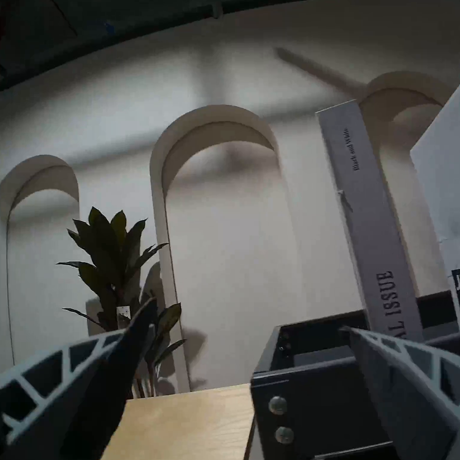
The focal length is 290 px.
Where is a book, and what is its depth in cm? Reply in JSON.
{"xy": [382, 269], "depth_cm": 23.2}
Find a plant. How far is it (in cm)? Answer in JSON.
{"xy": [112, 246], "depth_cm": 138.7}
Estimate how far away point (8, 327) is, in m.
1.827
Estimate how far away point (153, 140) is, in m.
1.775
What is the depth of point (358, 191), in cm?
24.4
